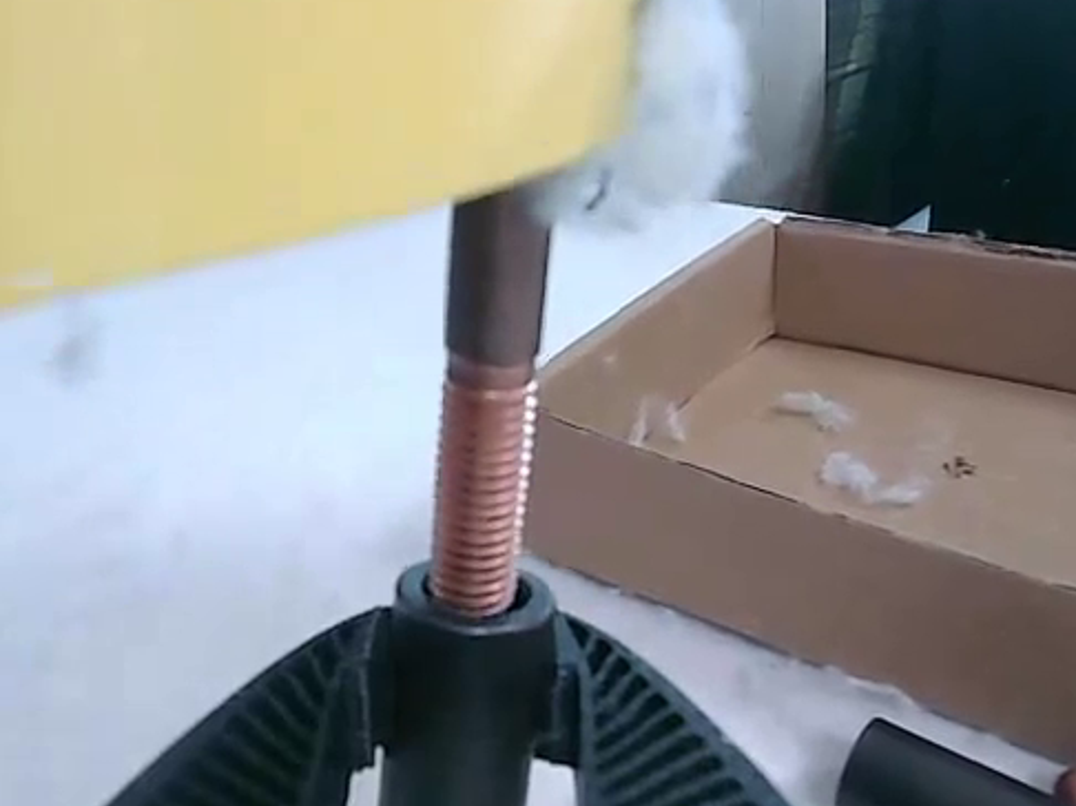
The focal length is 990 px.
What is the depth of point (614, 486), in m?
0.225
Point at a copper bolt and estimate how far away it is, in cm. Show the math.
Location: (501, 244)
Opposite edges: (443, 402), (533, 407)
Apparent size = √((533 - 443)² + (407 - 402)²) = 90 px
Physical size ≈ 1.0 cm
Distance from the camera = focal length · physical size / apparent size = 990 · 1.0 / 90 = 11.0 cm
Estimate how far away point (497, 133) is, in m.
0.078
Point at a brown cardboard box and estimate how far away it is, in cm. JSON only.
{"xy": [1017, 598], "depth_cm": 17.9}
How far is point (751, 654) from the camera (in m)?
0.217
